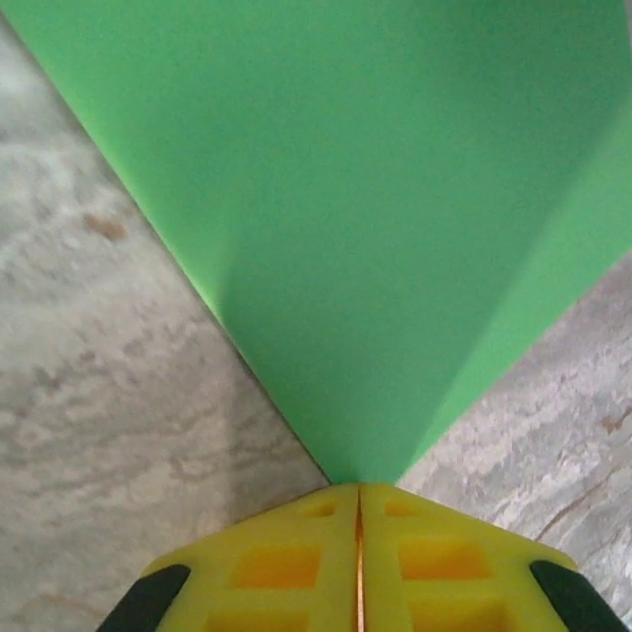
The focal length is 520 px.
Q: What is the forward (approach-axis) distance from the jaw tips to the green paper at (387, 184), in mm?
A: Depth-wise, along the approach, the green paper at (387, 184) lies in front of the fingers by 14 mm.
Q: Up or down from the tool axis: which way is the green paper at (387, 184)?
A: In the gripper frame, the vertical direction toward the green paper at (387, 184) is up.
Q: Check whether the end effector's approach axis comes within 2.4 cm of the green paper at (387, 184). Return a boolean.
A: false
